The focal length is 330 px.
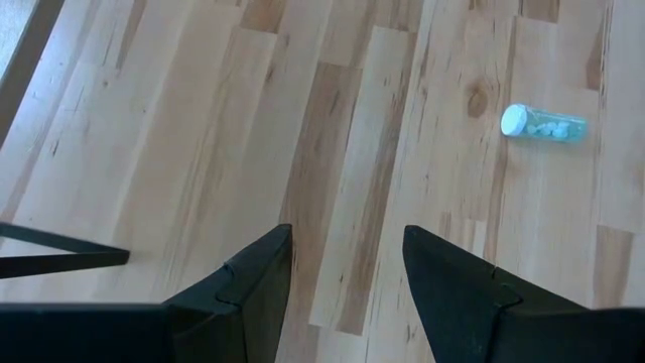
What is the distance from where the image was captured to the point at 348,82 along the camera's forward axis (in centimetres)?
30.2

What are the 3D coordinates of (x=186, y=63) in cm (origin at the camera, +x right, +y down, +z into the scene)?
(-12.9, -11.4, 30.4)

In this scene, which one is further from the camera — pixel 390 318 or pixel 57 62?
pixel 57 62

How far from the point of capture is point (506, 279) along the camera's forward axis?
69 millimetres

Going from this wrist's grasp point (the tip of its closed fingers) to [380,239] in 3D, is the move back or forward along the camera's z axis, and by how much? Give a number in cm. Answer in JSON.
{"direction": "forward", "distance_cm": 16.4}

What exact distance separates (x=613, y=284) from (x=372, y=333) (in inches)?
8.08

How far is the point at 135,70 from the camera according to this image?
11.89 inches

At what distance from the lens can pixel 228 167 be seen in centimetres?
28.4

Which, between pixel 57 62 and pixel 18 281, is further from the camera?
pixel 57 62

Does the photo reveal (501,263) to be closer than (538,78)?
Yes

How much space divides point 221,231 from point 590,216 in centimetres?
31.7

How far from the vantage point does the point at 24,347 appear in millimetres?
34

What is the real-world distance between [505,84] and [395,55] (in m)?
0.106

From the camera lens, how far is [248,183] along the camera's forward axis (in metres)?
0.282

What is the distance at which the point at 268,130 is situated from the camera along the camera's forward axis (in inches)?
11.49

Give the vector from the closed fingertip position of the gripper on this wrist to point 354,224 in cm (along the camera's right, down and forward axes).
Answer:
(1.5, 1.5, 16.7)

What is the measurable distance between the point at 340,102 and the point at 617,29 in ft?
0.925

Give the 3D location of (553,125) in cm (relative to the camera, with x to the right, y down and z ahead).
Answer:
(19.6, -5.0, 27.7)

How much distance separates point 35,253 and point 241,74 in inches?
9.01

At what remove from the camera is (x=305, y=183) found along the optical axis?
0.928 feet

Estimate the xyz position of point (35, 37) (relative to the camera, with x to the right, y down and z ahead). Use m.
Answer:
(-0.140, -0.071, 0.156)

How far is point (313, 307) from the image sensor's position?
263 millimetres

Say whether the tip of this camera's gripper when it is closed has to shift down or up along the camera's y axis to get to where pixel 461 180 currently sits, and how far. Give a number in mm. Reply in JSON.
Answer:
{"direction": "up", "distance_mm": 22}

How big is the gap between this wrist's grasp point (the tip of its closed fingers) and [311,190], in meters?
0.174

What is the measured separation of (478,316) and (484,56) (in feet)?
1.013
